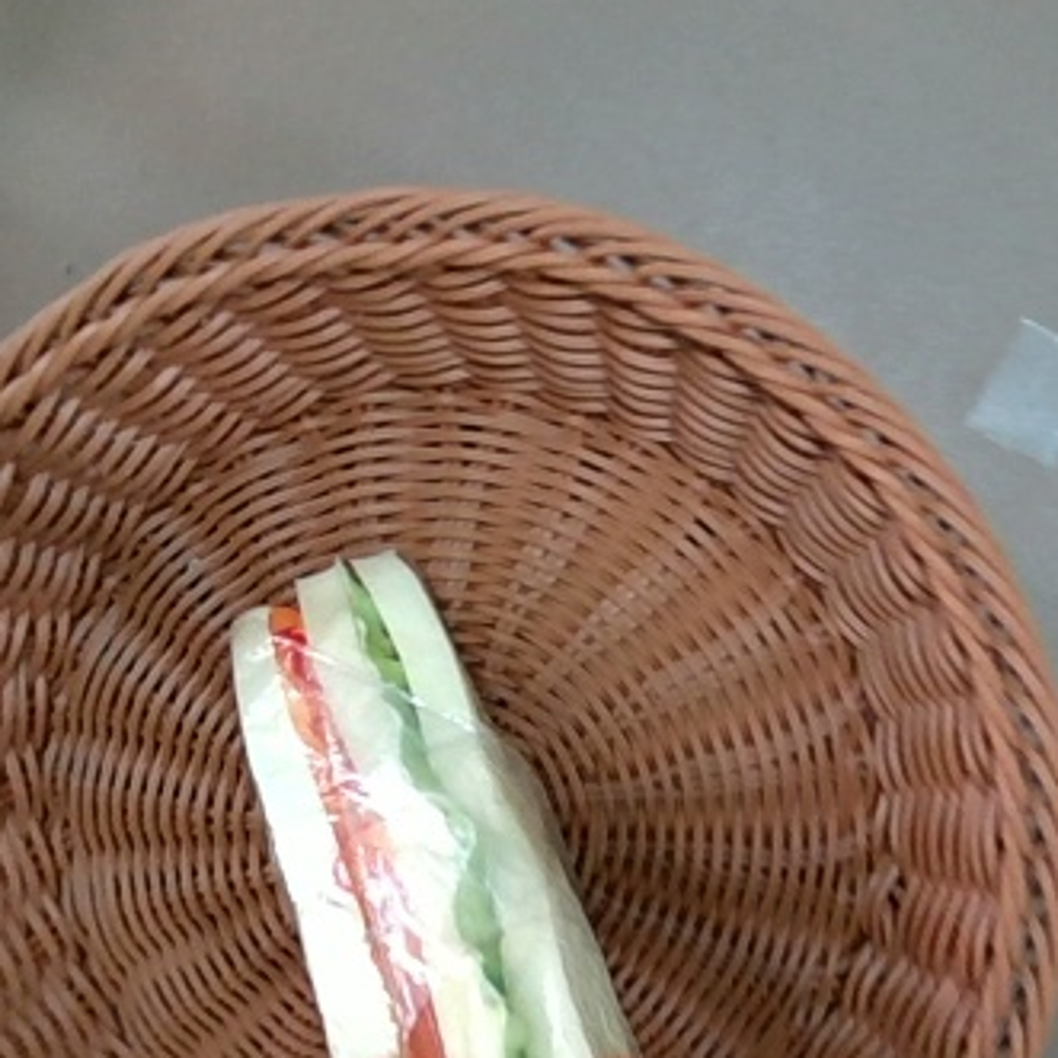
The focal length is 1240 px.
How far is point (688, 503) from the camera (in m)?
0.311
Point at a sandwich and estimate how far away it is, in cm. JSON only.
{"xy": [429, 922], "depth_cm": 24.0}
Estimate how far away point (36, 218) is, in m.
0.329
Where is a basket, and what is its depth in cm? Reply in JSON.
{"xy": [839, 532], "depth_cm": 28.6}
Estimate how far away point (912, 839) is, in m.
0.302
